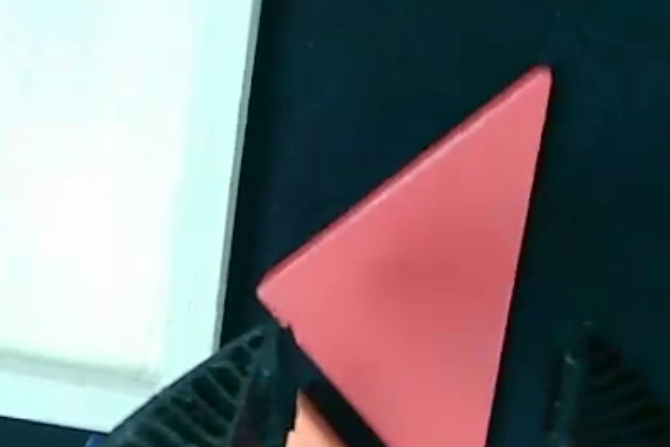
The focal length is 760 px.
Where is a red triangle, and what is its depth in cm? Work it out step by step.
Position in the image: (392, 298)
Edges: (287, 259), (510, 299)
Span in the image = √((510 - 287)² + (299 - 259)²) = 227 px
Actual span ≈ 4.4 cm
Depth = focal length · actual span / span in the image = 760 · 4.4 / 227 = 14.7 cm
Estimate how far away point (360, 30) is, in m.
0.14
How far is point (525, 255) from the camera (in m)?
0.15
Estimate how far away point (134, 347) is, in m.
0.16
